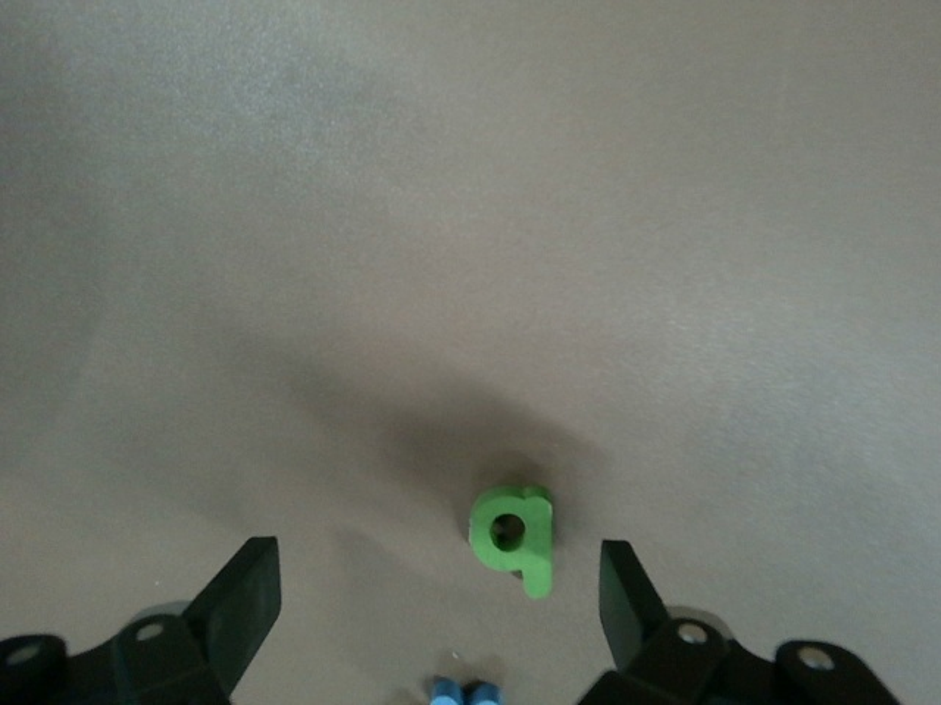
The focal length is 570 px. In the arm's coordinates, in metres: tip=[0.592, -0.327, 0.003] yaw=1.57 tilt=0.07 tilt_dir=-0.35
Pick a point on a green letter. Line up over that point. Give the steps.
Green letter: at (515, 538)
Where the gripper would land: (442, 556)
Gap right in the picture ≈ 0.022 m
Gap up in the picture ≈ 0.007 m
Picture right, in the arm's axes = (cos(yaw), sin(yaw)) = (cos(1.57), sin(1.57)) = (0.001, 1.000)
Picture up, in the arm's axes = (-sin(yaw), cos(yaw)) = (-1.000, 0.001)
Move = gap right × picture right + gap up × picture up = 0.022 × (0.001, 1.000) + 0.007 × (-1.000, 0.001) = (-0.007, 0.022) m
New position = tip + move = (0.592, -0.327) + (-0.007, 0.022) = (0.585, -0.305) m
Distance to move = √((-0.007)² + 0.022²) = 0.023 m
Lined up before the move (within 0.02 m)? 0.023 ≥ 0.02, so no
